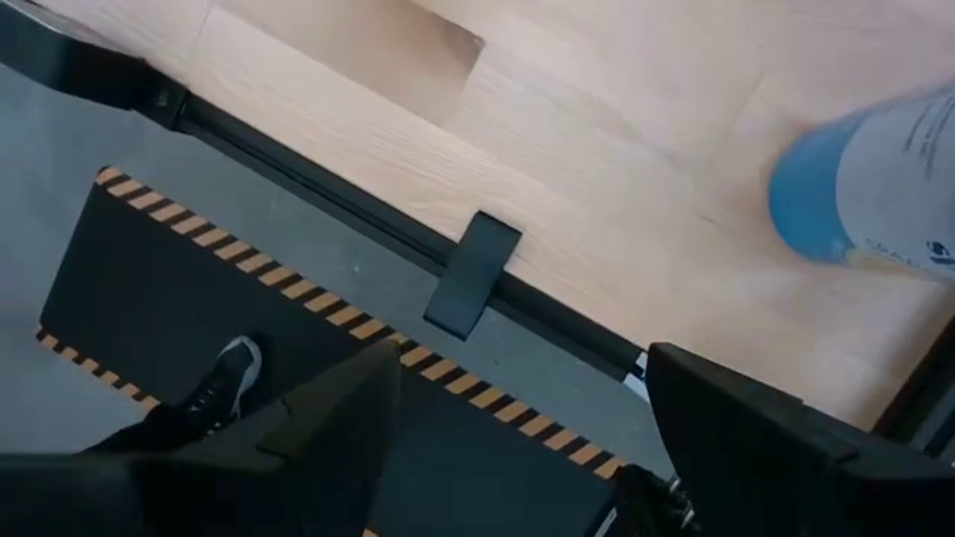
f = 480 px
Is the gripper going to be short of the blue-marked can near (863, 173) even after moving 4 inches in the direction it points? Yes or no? no
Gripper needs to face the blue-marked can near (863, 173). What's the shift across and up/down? 4.4 inches to the right, then 1.2 inches up
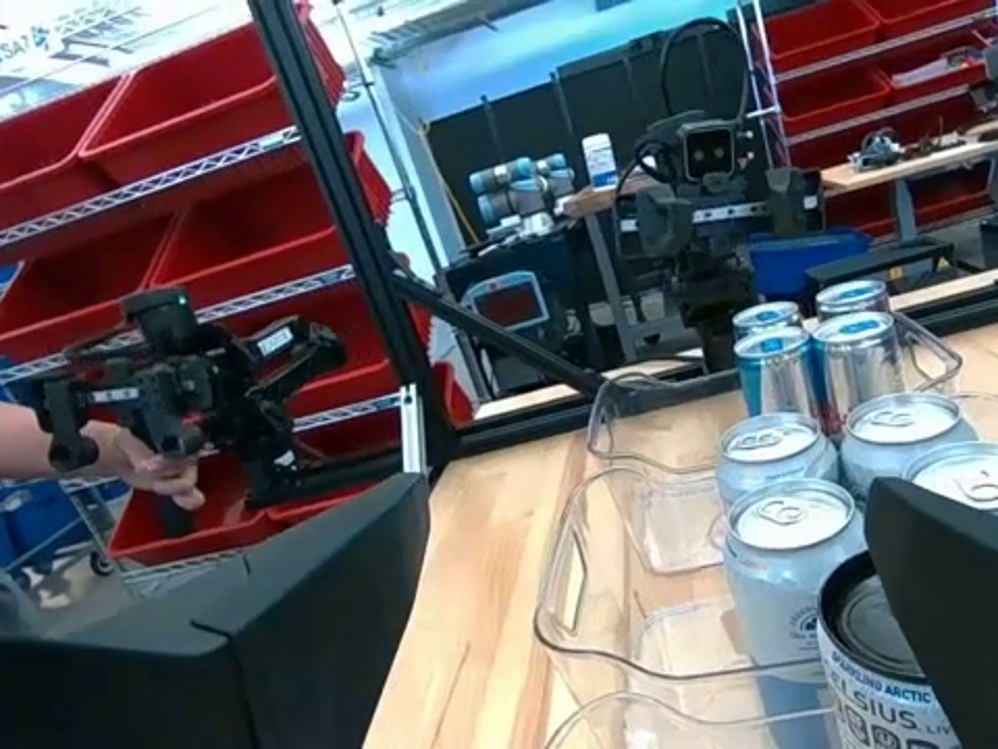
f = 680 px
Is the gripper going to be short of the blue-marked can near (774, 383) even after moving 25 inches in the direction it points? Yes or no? no
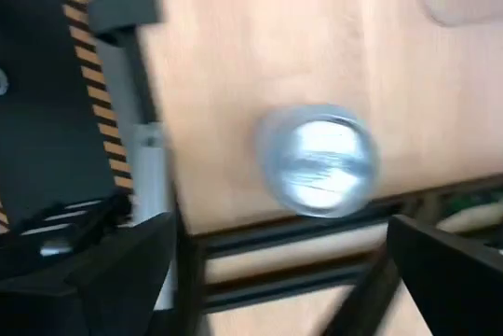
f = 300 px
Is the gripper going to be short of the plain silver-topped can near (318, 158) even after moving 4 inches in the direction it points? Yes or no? no
